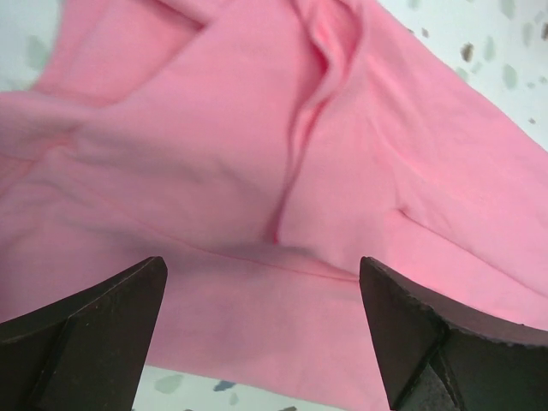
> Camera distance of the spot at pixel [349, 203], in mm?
216 mm.
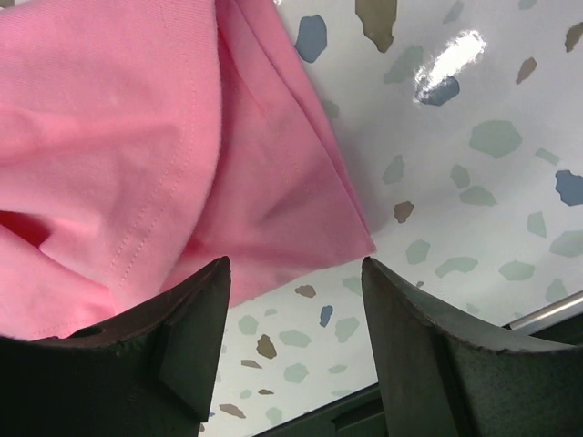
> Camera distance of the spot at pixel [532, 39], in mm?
123 mm.
